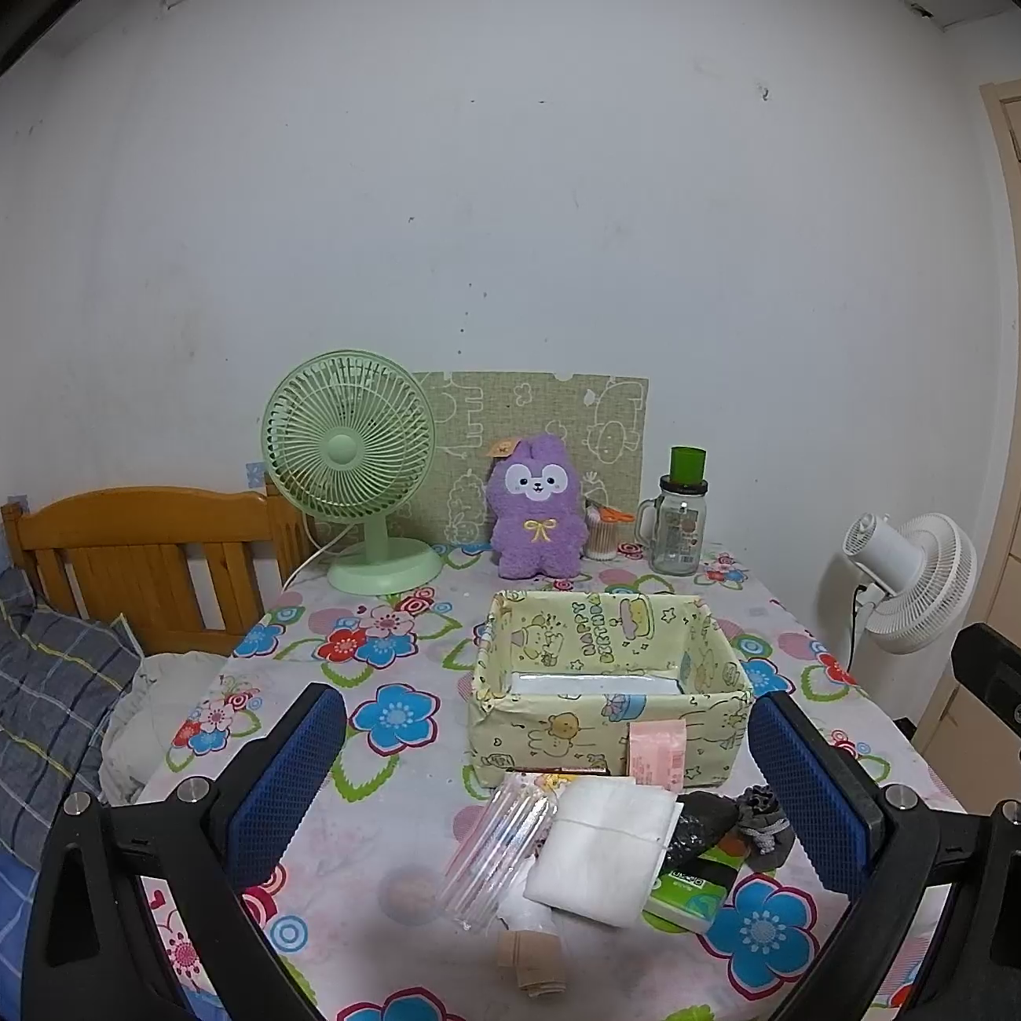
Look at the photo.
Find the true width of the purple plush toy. 12.6 centimetres or so.
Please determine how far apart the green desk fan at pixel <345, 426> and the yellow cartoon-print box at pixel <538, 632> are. Somewhere around 30.6 centimetres.
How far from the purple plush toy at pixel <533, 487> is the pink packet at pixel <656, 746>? I'd say 45.0 centimetres.
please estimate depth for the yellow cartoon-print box That's 43.9 centimetres.
